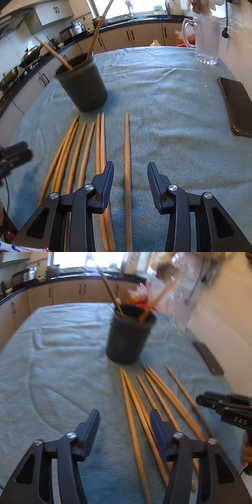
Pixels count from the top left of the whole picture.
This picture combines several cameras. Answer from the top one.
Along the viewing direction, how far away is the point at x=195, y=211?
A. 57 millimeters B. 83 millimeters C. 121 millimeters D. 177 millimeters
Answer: A.
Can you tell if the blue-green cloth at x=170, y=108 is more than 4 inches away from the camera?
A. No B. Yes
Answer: B.
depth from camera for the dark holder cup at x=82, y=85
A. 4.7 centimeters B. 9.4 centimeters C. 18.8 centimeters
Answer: C.
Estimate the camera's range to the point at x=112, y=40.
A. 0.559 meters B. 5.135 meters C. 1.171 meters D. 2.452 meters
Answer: C.
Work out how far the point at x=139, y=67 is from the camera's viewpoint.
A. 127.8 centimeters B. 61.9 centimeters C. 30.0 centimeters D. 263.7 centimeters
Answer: C.
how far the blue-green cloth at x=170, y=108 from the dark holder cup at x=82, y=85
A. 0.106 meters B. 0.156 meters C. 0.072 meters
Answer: B.
